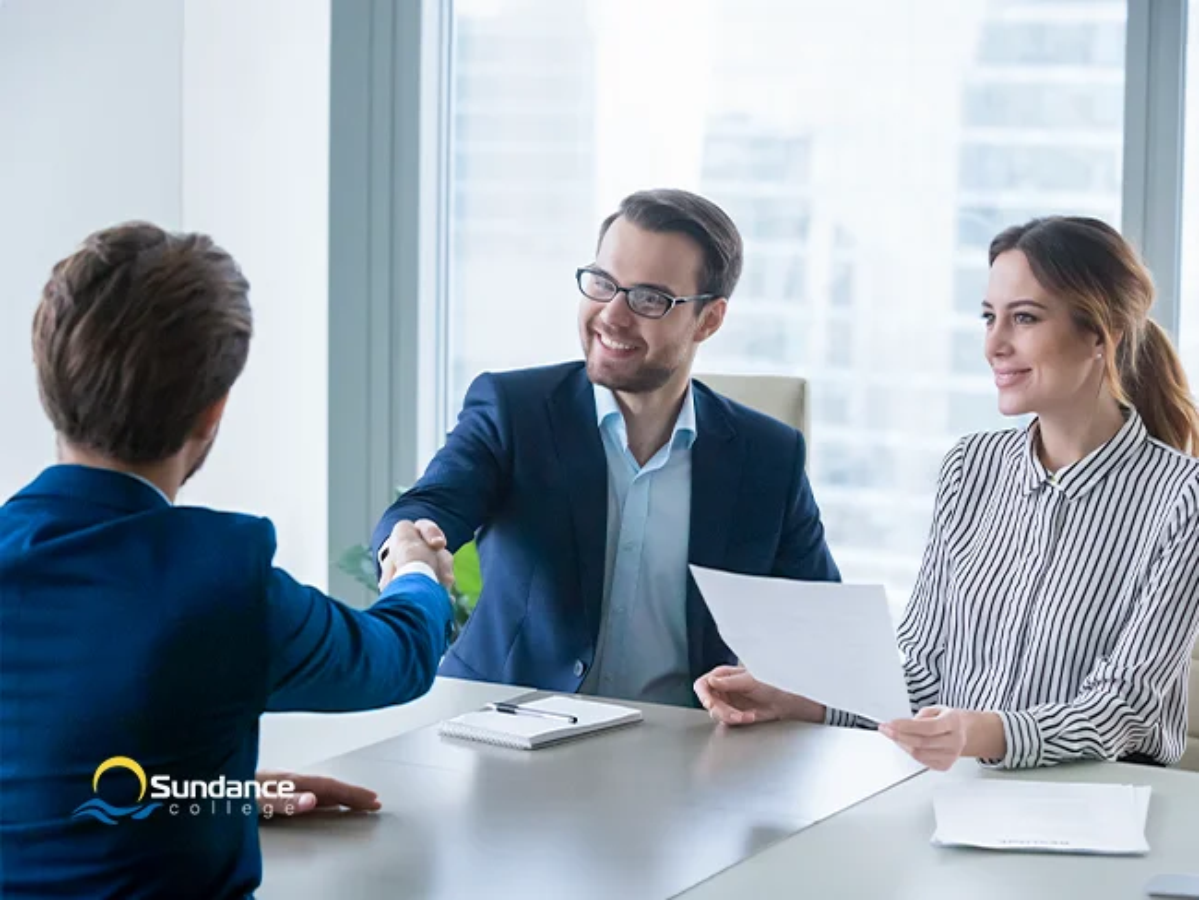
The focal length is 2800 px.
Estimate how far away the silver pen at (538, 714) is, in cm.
301.4
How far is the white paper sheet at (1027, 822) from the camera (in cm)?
274.1
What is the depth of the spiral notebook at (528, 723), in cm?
297.1
